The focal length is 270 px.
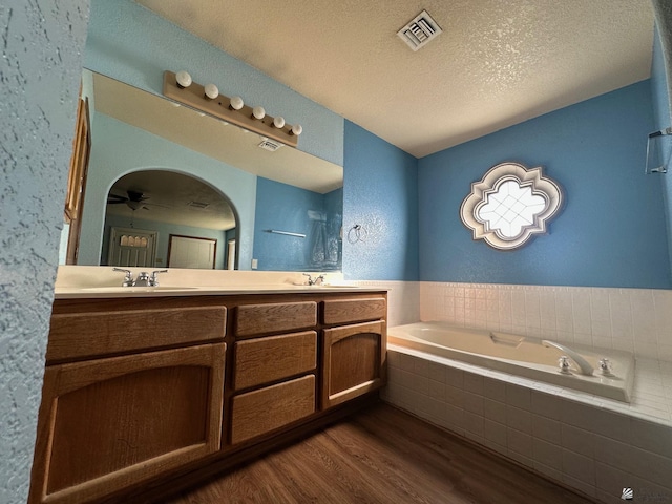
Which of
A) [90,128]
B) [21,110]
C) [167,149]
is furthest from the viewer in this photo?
[167,149]

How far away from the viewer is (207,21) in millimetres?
1488

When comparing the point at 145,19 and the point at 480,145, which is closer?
the point at 145,19

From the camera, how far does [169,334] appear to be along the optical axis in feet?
3.38

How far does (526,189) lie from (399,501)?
2385 millimetres

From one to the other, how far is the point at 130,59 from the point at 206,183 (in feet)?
2.25

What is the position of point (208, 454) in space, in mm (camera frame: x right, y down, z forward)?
(-520, 823, 1085)

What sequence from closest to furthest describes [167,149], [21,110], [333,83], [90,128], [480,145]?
[21,110] → [90,128] → [167,149] → [333,83] → [480,145]

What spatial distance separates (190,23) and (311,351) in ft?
6.40

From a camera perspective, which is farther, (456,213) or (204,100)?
(456,213)

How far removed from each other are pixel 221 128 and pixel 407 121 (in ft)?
5.18

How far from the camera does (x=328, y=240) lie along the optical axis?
222 centimetres

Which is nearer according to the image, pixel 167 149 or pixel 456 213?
pixel 167 149

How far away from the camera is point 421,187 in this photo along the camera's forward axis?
119 inches

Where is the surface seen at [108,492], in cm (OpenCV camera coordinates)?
(-77, 81, 90)

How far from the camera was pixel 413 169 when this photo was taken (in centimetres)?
302

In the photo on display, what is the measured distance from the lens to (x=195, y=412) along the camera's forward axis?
1083 mm

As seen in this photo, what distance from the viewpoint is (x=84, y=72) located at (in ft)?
4.00

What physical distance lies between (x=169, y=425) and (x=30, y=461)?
2.88 feet

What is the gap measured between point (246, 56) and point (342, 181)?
1.08m

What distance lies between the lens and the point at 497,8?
4.54 feet

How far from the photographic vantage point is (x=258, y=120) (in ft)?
5.82

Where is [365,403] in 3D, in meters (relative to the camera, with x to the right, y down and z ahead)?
(0.20, 1.01, 1.77)
